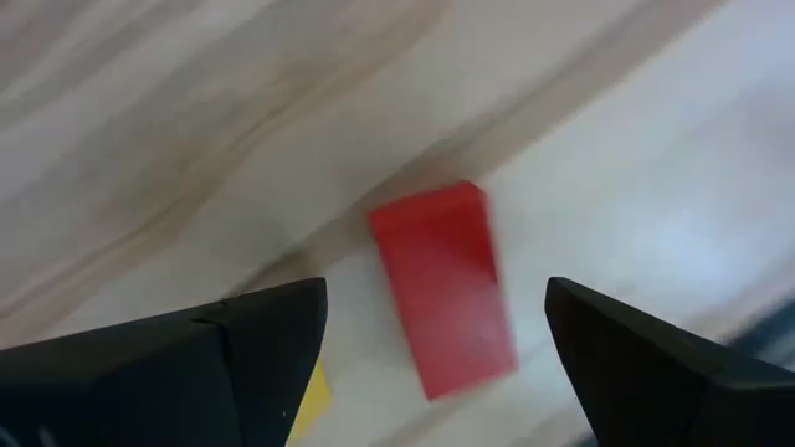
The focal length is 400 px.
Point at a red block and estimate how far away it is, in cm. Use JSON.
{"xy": [446, 288], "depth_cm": 11.6}
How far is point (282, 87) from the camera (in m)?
0.10
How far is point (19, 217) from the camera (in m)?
0.10
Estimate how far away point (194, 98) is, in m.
0.10
